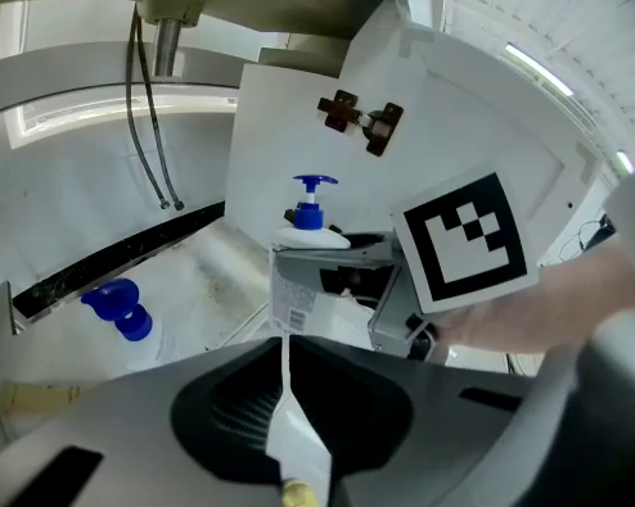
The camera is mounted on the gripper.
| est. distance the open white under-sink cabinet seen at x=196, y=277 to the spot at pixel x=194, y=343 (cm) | 12 |
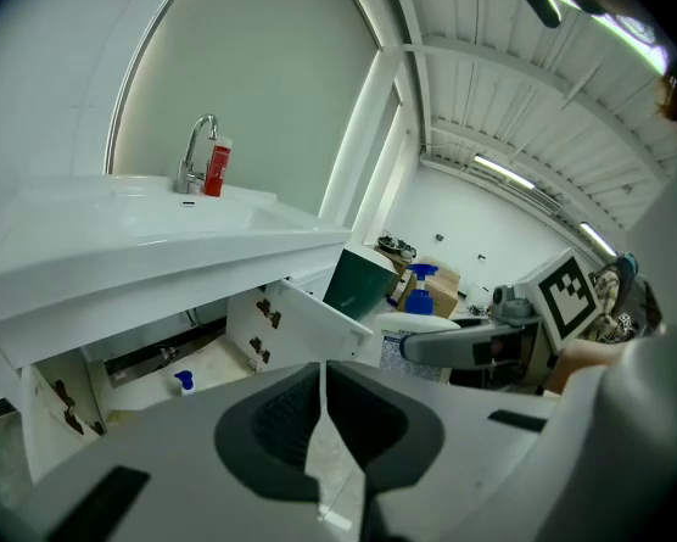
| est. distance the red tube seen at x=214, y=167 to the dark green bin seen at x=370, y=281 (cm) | 96 |
